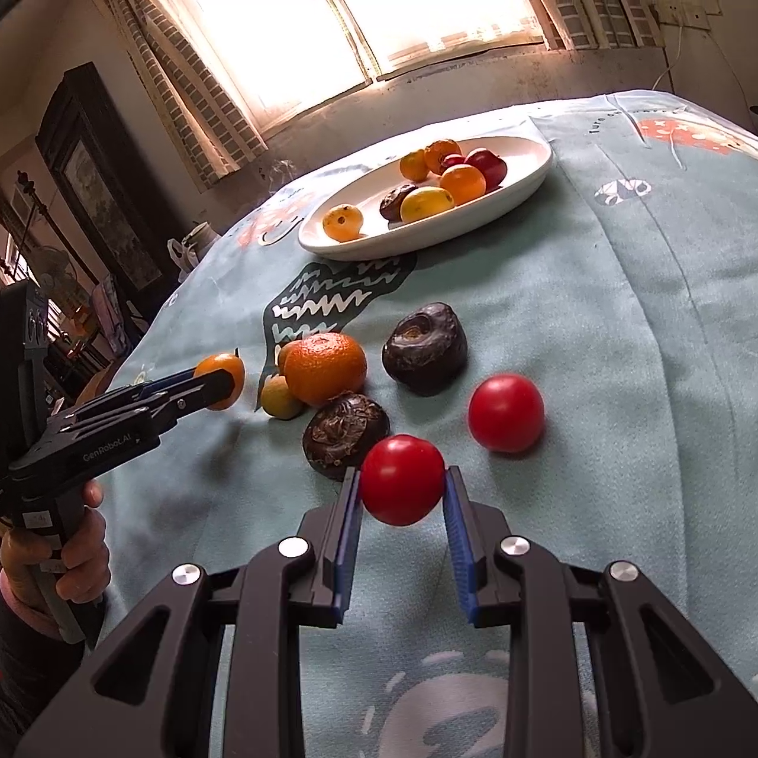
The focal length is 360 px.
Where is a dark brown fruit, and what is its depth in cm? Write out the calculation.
Pixel: (339, 436)
Edges: (312, 467), (373, 401)
Size in the image = √((373 − 312)² + (467 − 401)²) = 90 px
Actual size ≈ 4.2 cm
Distance = focal length × actual size ÷ size in the image = 360 × 4.2 ÷ 90 = 16.8 cm
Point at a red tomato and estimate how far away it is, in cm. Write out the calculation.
Pixel: (402, 474)
Edges: (401, 435), (401, 525)
Size in the image = 525 − 435 = 90 px
Actual size ≈ 2.9 cm
Distance = focal length × actual size ÷ size in the image = 360 × 2.9 ÷ 90 = 11.6 cm
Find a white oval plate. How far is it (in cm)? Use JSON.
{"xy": [526, 158], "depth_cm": 28.9}
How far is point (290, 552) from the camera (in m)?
0.072
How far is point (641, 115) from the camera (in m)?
0.290
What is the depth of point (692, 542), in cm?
8.1
